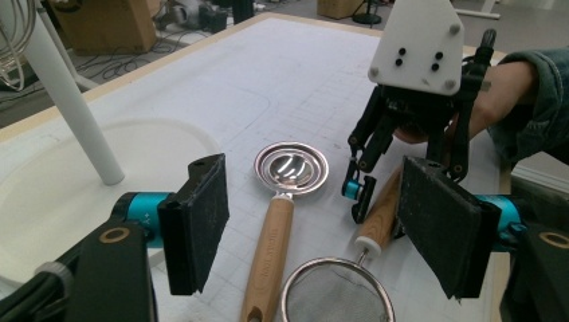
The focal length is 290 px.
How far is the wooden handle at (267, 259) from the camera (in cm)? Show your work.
Physical span: about 2.0 cm
Endpoints: (256, 257), (283, 263)
Apparent span = sqrt((283 - 256)^2 + (263 - 257)^2) = 28 px
Depth = focal length * physical span / apparent span = 290 * 2.0 / 28 = 20.7 cm
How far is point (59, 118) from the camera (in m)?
0.376
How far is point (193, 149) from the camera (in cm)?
31.0
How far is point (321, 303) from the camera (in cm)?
20.1
